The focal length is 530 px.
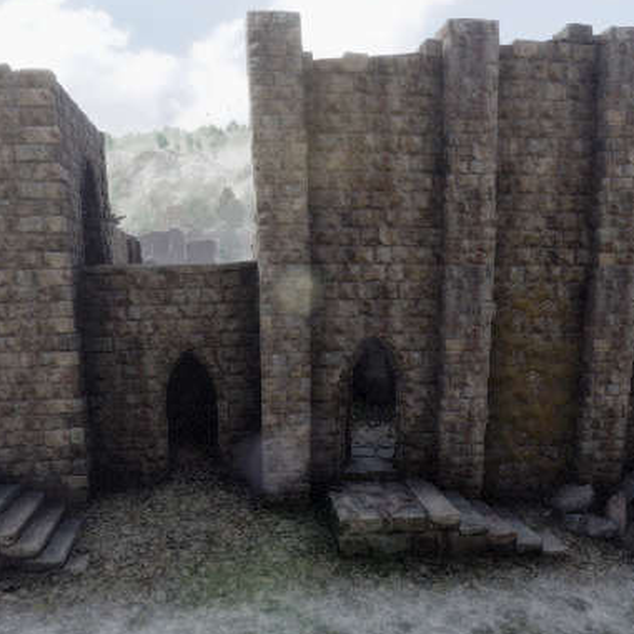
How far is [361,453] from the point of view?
17165 millimetres

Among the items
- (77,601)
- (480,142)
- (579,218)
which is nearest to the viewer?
(77,601)

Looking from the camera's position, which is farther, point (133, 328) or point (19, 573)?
point (133, 328)

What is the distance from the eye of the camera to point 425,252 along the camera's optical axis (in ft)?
48.8

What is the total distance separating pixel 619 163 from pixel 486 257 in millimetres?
4288

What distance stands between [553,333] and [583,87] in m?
6.56

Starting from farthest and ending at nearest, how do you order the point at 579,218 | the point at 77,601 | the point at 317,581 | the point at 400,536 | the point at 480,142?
1. the point at 579,218
2. the point at 480,142
3. the point at 400,536
4. the point at 317,581
5. the point at 77,601

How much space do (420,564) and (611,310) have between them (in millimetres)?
8804

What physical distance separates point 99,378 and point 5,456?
121 inches

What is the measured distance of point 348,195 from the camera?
14.5m

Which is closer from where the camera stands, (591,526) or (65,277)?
(65,277)

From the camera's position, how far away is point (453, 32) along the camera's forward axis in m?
14.1

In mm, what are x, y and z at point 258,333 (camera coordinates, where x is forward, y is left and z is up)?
(15238, 1706, -530)

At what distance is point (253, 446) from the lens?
50.7 feet

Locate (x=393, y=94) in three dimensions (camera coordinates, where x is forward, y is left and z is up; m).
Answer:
(14.45, -1.92, 5.67)

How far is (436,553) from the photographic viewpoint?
13.1m

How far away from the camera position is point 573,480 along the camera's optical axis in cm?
1598

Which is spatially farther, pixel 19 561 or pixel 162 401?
pixel 162 401

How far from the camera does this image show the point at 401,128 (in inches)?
573

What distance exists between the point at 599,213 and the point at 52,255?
14.4 meters

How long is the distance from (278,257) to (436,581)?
348 inches

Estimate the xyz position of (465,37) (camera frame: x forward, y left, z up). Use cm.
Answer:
(1420, -363, 687)

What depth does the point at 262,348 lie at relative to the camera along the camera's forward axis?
14032 mm
